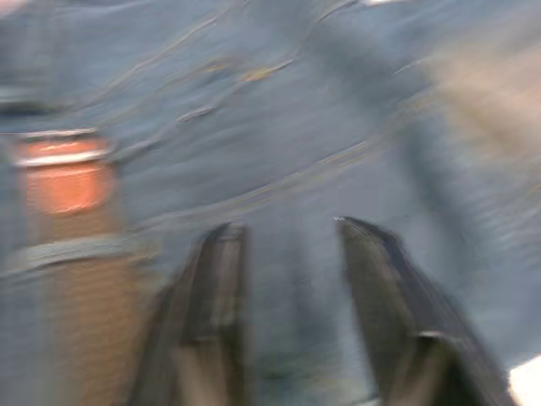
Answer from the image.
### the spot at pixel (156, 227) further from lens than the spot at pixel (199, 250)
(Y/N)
Y

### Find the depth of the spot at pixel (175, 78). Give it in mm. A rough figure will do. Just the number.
218

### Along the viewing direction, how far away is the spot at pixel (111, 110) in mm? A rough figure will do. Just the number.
220

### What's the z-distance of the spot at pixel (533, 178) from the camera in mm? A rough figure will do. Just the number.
146

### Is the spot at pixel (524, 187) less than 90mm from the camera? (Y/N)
N

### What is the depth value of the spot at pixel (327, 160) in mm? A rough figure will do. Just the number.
169

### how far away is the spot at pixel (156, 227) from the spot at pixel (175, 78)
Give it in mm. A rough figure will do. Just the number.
108

